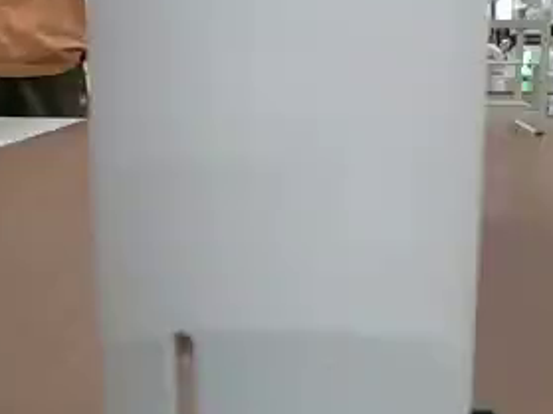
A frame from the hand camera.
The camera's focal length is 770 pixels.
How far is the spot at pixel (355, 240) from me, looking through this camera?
The camera is 10.0 cm from the spot at pixel (355, 240).
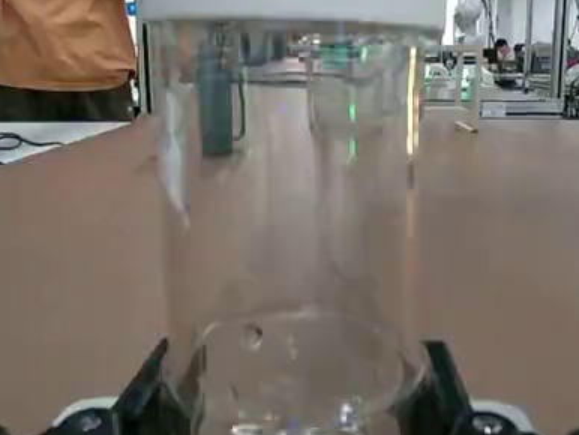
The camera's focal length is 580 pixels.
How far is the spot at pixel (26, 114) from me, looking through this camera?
The camera is 152.6 cm from the spot at pixel (26, 114).
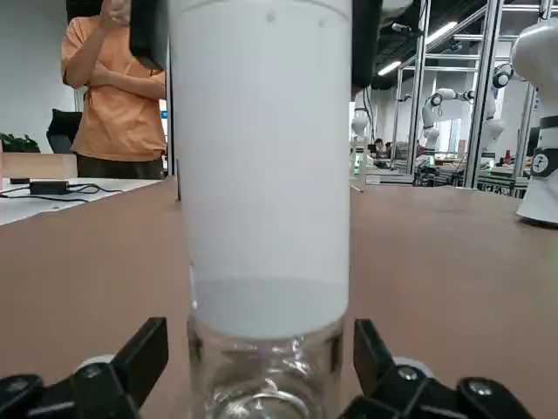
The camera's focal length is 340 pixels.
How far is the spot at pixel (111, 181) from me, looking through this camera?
The camera is 124.6 cm from the spot at pixel (111, 181).
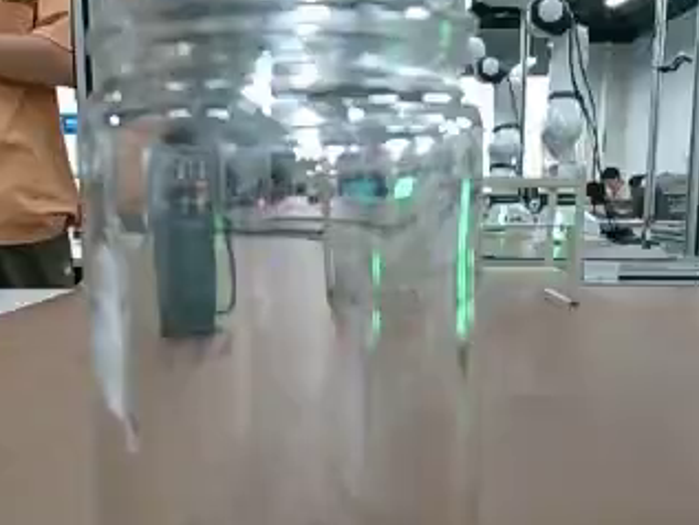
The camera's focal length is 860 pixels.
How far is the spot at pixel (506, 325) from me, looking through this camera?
The camera is 93.1 cm from the spot at pixel (506, 325).
